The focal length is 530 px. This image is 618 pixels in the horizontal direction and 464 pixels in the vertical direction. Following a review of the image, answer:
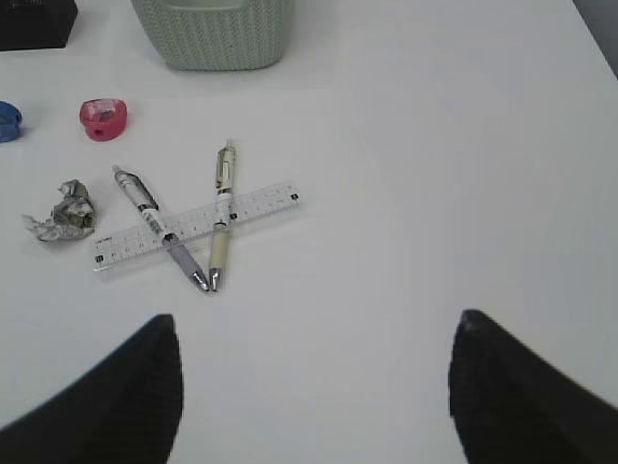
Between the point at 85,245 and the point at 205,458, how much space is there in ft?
0.612

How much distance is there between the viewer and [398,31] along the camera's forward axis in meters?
0.559

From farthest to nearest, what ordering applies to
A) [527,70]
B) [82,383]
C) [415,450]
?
[527,70] → [415,450] → [82,383]

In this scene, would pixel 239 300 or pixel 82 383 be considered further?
pixel 239 300

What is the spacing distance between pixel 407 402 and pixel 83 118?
35.2cm

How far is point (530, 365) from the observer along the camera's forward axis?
92 mm

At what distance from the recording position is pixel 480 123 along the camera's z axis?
47.5 cm

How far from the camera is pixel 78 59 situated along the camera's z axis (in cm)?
54.4

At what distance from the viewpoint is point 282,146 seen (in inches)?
18.25

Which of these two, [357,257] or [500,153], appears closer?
[357,257]

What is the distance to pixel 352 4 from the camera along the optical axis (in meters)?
0.592

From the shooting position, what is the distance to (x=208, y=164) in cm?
45.3

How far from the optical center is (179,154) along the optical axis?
46.1 centimetres

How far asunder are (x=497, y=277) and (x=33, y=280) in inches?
13.20

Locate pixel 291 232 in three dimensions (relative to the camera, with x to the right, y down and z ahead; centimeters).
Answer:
(-1.4, 0.0, 40.9)

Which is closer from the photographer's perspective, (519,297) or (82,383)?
(82,383)

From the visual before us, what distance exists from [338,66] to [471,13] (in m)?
0.172

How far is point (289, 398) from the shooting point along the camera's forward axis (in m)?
0.335

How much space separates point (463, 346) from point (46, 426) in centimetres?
7.7

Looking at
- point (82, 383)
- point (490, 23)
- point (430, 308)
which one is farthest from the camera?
point (490, 23)

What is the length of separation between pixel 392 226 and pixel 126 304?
20.3 cm

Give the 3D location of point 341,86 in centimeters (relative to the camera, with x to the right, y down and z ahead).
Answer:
(3.2, -14.2, 51.1)

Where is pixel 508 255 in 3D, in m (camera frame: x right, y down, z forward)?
(0.148, 0.017, 0.391)
